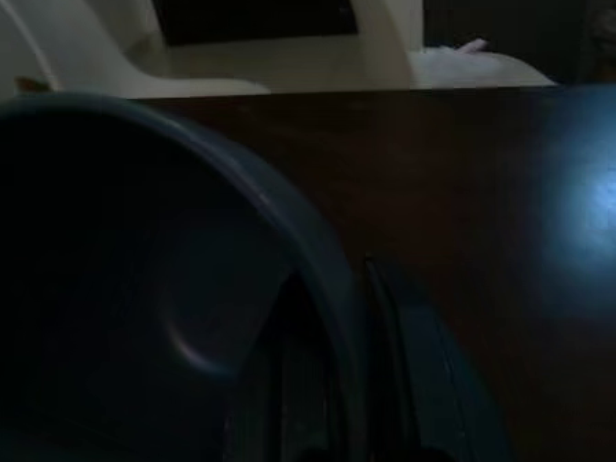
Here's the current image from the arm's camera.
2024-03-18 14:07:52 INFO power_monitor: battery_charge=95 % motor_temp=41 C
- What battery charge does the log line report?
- 95 %
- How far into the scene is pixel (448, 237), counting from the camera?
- Close to 321 millimetres.
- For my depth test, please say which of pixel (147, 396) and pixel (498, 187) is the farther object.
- Pixel (498, 187) is further.
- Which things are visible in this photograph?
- A large rounded object, a tabletop, gripper jaws and pale chairs.
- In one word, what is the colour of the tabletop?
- Brown
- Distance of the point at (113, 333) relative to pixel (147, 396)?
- Roughly 17 millimetres in a straight line.
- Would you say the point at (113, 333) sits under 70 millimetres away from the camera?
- No.
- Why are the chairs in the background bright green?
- They are not green; they are whitish.
